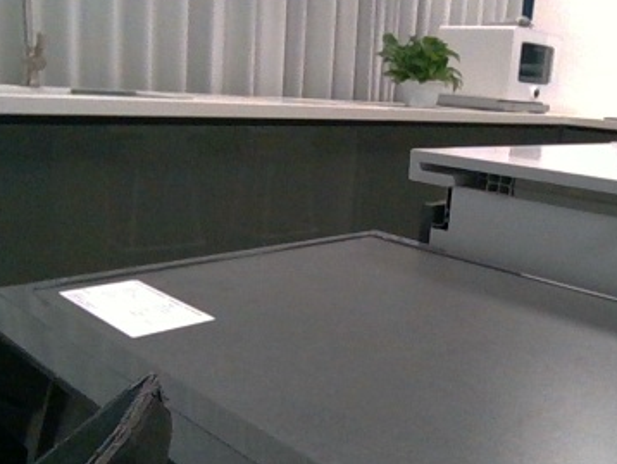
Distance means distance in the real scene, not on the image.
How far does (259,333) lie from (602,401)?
0.28m

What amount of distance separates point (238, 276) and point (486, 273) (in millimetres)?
298

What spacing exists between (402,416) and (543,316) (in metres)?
0.29

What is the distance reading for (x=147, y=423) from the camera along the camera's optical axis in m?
0.10

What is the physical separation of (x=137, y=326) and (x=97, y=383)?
0.10 m

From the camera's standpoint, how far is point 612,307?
706 mm

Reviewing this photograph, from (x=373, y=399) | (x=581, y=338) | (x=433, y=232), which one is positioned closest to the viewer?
(x=373, y=399)

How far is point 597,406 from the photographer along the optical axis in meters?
0.48

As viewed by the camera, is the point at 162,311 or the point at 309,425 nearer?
the point at 309,425

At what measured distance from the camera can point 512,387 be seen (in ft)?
1.66

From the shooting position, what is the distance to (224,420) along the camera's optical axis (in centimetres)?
43.9

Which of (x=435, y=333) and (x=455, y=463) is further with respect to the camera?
(x=435, y=333)

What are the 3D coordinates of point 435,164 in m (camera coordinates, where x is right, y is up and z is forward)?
(0.175, 0.093, 0.936)

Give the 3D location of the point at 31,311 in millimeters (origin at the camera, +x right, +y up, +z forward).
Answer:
(-236, -68, 614)

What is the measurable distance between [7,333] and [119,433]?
0.53 meters

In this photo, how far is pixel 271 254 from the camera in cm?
86.0

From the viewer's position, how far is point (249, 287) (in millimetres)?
714

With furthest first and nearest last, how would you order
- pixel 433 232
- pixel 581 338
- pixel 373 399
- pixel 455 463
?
pixel 433 232 → pixel 581 338 → pixel 373 399 → pixel 455 463

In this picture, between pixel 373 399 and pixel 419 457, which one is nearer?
pixel 419 457

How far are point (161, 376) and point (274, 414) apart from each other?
0.10 metres

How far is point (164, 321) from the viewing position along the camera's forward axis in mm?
603

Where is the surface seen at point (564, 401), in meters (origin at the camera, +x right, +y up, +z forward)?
(0.187, -0.124, 0.485)

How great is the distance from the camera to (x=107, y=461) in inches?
3.34
